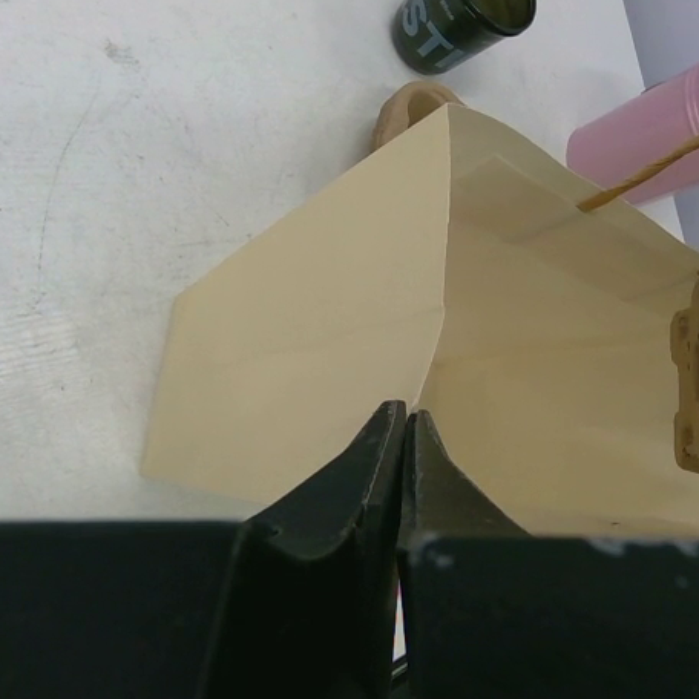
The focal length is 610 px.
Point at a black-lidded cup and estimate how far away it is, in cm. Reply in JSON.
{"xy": [451, 17], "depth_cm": 45.5}
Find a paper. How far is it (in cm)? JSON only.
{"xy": [359, 296], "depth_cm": 18.9}
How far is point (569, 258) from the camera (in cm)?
27.9
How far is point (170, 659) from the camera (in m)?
0.029
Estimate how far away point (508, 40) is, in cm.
60.9
